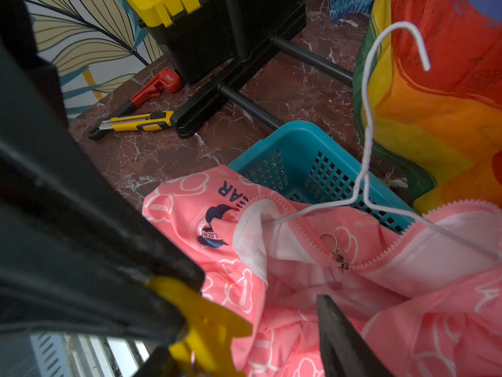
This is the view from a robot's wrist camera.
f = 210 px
The Euclidean distance from the gripper fingertips to the basket located at [297, 162] is 9.3 in.
The axial distance from the jaws to the yellow utility knife located at [145, 122] is 14.3 in.
To line up with the yellow utility knife located at [145, 122], the gripper must shift left.
